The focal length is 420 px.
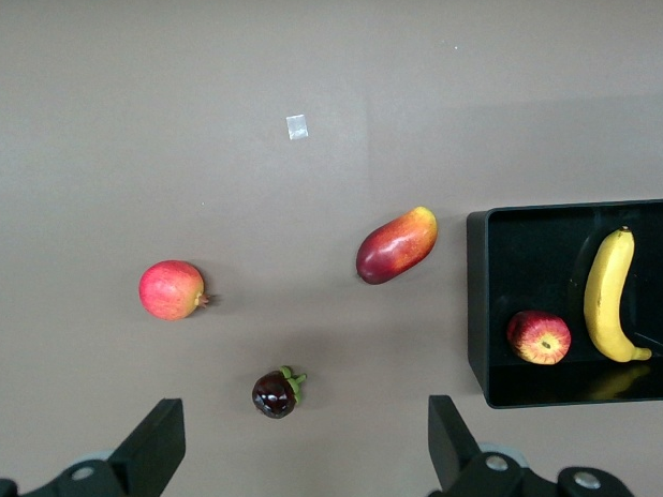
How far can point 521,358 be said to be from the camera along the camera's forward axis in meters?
0.535

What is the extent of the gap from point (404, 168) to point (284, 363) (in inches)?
12.45

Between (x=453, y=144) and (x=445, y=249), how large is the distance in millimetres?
139

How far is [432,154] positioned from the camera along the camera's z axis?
21.46 inches

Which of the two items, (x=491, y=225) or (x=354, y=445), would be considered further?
(x=354, y=445)

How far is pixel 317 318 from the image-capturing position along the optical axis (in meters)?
0.577

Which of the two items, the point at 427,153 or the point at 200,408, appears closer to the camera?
the point at 427,153

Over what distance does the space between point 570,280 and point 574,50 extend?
0.985 ft

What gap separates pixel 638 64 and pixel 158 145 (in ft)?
2.067

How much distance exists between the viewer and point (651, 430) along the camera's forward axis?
1.952 ft

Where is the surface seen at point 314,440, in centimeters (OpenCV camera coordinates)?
(-2.4, 28.1, 60.3)

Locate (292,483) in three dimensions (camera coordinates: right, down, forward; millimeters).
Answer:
(-58, 350, 613)

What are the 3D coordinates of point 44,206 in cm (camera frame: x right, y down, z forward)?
(-38.9, -5.7, 56.1)

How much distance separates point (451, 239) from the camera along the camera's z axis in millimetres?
561

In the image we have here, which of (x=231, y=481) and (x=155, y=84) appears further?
(x=231, y=481)

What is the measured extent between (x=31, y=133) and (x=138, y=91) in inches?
6.11

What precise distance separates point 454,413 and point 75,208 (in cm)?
58.7

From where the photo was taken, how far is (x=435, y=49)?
527mm

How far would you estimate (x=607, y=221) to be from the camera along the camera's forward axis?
0.555 meters

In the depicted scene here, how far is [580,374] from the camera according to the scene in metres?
0.546

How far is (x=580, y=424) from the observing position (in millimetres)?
596
